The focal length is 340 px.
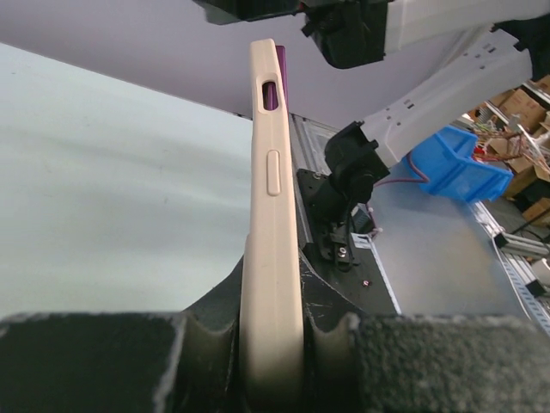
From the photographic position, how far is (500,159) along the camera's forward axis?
10.624 feet

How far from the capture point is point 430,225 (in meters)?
0.68

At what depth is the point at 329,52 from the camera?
312 millimetres

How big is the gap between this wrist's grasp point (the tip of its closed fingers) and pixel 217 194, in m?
0.35

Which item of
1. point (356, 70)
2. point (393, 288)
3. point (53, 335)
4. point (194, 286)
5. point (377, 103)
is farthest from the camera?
point (377, 103)

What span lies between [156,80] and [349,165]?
437mm

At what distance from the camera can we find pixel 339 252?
1.582 feet

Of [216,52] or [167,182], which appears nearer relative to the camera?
[167,182]

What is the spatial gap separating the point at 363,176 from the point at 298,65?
14.02 inches

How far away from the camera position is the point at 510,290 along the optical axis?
63.7cm

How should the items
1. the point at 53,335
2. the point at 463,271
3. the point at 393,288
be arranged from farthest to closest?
the point at 463,271 > the point at 393,288 > the point at 53,335

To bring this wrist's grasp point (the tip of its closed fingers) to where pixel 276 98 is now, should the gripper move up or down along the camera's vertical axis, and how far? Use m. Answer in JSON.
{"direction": "up", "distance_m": 0.054}

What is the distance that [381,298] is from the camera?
469mm

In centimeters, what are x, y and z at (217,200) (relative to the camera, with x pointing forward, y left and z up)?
(47.5, 8.5, 1.2)

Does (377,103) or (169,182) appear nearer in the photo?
(169,182)

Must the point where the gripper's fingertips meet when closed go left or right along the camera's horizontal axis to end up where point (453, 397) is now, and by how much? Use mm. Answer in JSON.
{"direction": "right", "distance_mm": 18}

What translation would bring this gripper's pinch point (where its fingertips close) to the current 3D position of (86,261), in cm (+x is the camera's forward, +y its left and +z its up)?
(18.3, 18.9, -3.5)

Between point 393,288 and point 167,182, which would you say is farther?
point 393,288

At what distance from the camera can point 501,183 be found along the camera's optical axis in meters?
0.79

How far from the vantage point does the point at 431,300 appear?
1.694ft

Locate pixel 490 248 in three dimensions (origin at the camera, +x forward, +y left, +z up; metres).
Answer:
(0.720, -0.459, -0.084)

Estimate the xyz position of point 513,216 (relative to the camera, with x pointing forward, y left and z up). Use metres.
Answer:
(3.158, -2.237, -0.068)

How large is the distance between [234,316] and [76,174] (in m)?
0.41

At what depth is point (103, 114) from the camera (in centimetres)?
49.9

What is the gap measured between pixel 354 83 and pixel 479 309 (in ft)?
1.65

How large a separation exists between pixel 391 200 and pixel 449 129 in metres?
0.28

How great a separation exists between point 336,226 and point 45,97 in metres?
0.46
